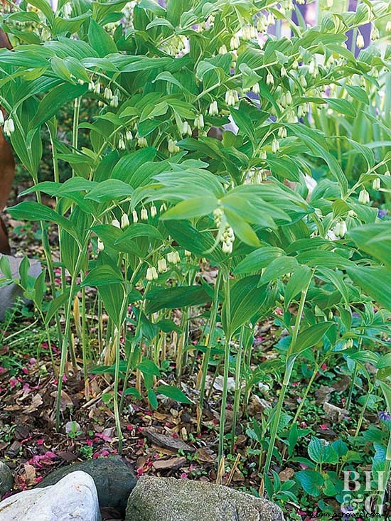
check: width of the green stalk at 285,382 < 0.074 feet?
yes

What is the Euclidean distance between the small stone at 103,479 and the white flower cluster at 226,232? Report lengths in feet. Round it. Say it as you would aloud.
two feet

